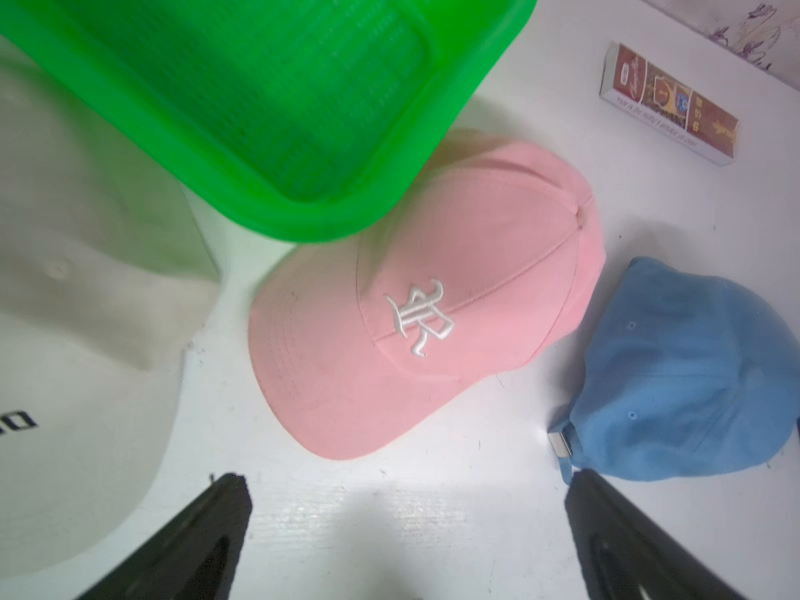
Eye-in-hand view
Is the pink baseball cap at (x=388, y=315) positioned to the left or right of the gripper in this frame?
left
How far forward, along the gripper's axis, is the pink baseball cap from the tips of the jaws? (Unit: m) A rough figure will do.
around 0.13 m
